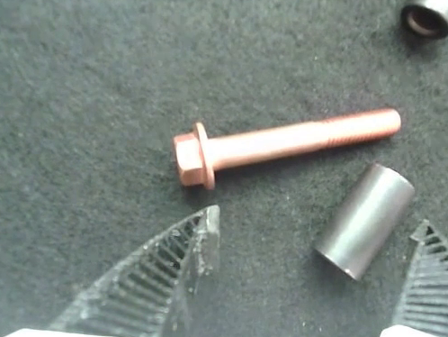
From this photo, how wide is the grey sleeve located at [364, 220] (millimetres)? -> Best guess: 19 mm.
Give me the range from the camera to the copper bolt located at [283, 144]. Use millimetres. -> The camera is 147 mm from the copper bolt located at [283, 144].
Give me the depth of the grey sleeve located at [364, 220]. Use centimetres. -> About 13.7 cm from the camera.
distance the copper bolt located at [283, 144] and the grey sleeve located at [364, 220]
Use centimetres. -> Estimated: 3.9 cm.
